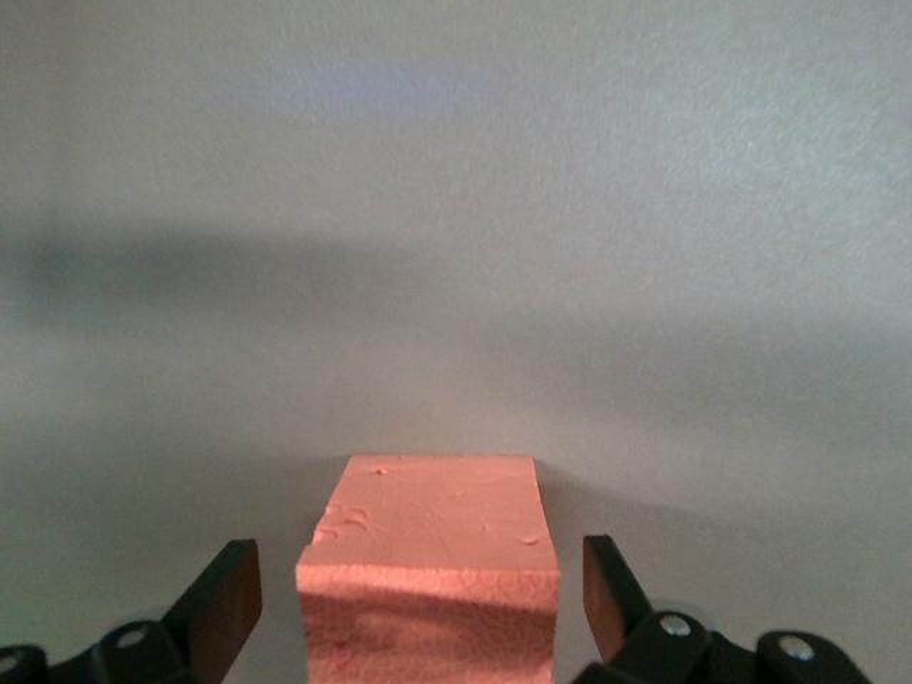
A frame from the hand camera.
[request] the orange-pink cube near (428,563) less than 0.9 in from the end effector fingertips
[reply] no
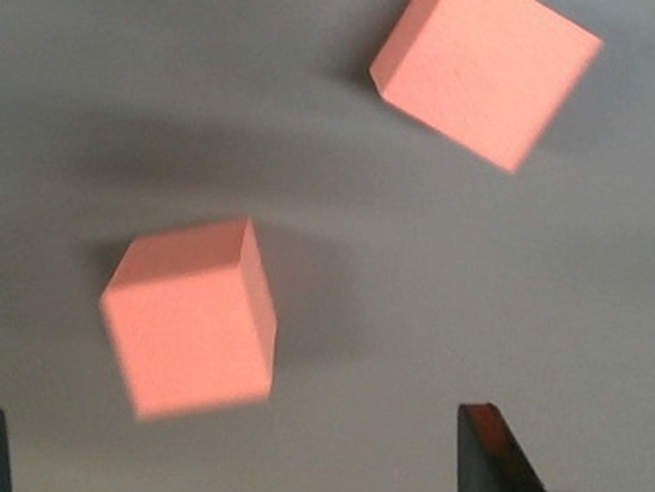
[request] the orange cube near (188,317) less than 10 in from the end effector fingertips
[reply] yes
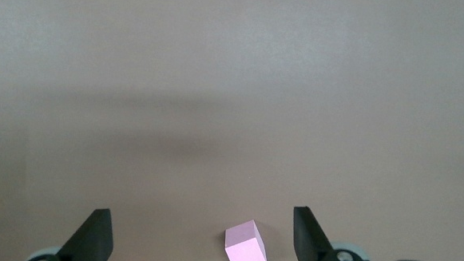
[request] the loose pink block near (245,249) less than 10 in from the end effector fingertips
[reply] no
